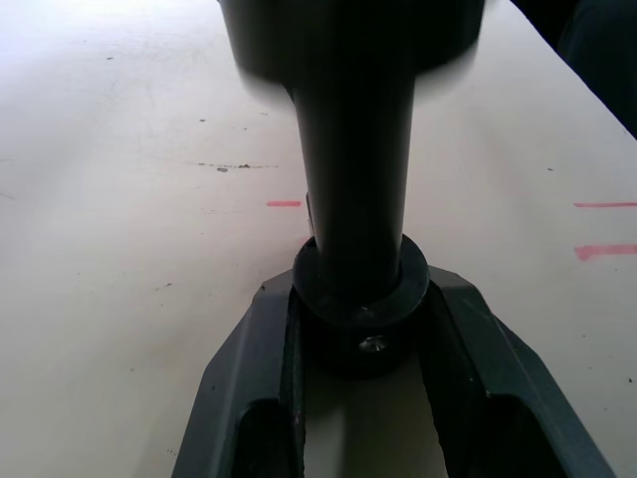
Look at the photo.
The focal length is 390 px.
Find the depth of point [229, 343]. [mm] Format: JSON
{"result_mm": 69}
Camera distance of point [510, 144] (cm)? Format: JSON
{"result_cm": 15.7}
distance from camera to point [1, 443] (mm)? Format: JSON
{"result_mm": 82}
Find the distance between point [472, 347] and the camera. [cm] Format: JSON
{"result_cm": 6.3}
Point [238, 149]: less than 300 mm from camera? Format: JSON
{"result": true}
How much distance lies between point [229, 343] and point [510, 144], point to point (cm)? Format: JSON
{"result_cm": 14.0}
